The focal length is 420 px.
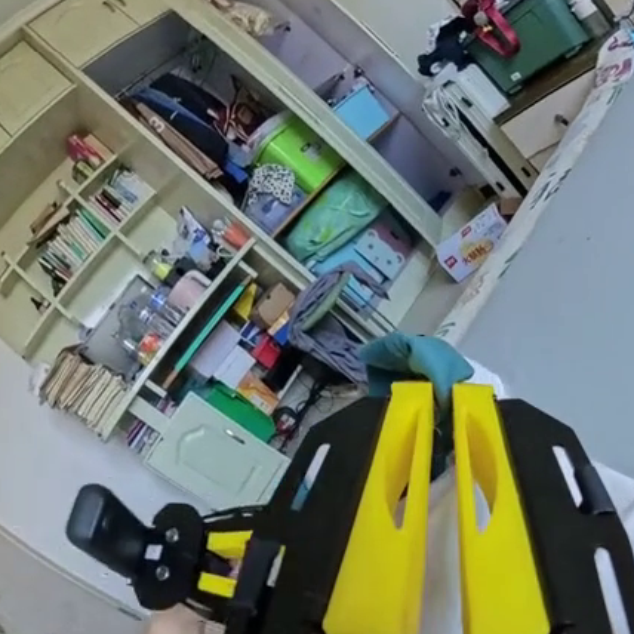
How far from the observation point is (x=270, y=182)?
2.98m

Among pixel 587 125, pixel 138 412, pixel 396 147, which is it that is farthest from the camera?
pixel 396 147

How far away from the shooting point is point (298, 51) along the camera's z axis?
3.40 m

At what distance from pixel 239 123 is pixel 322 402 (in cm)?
227.5

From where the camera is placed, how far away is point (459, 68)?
221.8cm

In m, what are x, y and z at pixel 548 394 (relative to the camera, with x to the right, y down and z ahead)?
(0.234, 0.075, 0.379)

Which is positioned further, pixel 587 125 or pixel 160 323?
pixel 160 323

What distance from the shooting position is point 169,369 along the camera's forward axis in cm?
272.7

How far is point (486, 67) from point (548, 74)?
0.39m

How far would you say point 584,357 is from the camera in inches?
14.56

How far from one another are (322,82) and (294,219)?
1.39 m

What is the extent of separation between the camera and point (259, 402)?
300.7 centimetres

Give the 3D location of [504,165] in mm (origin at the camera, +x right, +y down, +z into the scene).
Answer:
(1075, -968, 2342)

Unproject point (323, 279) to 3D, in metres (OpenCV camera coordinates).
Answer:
(0.032, -0.205, 2.324)

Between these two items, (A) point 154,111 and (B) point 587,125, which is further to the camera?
(A) point 154,111

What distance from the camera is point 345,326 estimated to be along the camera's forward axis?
2758mm

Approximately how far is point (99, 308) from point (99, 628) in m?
2.44

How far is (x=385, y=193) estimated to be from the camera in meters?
2.90

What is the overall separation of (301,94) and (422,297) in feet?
5.59

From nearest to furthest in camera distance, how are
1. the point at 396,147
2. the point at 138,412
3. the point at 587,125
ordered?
the point at 587,125, the point at 138,412, the point at 396,147

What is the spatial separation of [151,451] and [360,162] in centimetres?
230.4

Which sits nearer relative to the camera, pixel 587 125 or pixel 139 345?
pixel 587 125

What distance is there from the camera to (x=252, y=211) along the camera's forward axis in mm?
2972
